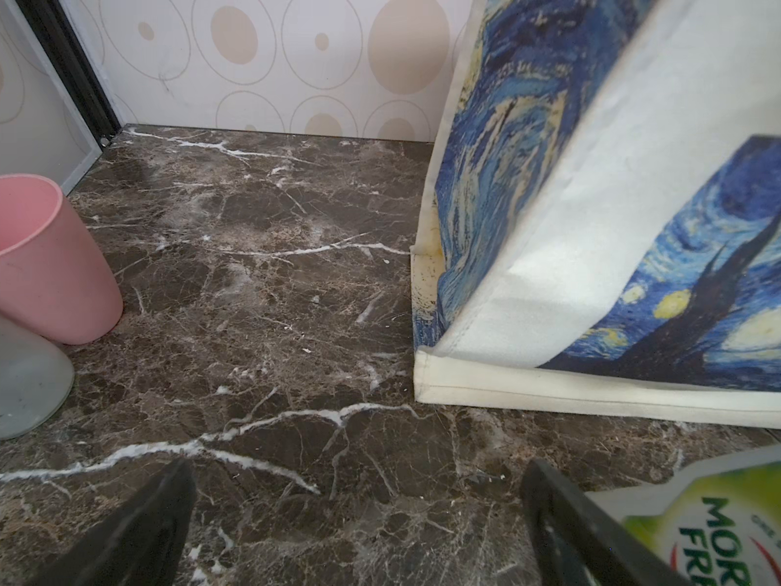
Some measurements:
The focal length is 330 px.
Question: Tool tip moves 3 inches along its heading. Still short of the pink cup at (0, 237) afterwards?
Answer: yes

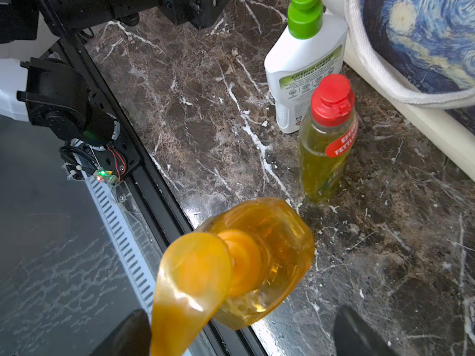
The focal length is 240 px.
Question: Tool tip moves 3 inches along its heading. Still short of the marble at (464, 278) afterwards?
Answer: yes

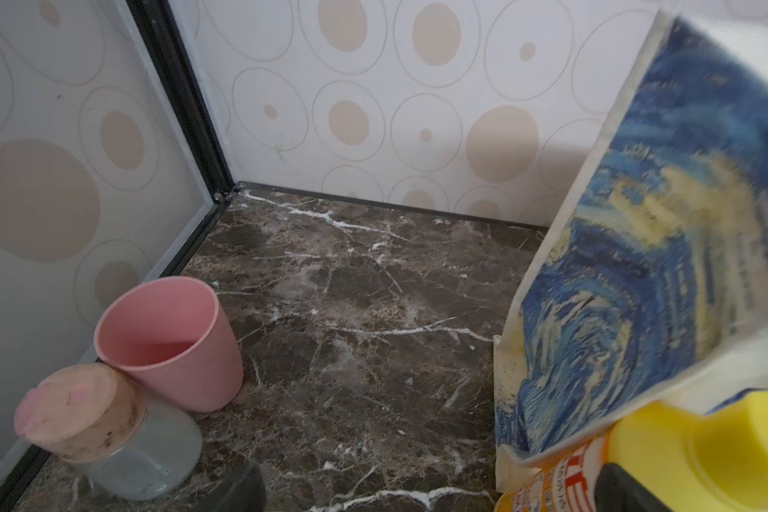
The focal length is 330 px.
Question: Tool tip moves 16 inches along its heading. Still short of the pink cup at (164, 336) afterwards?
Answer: no

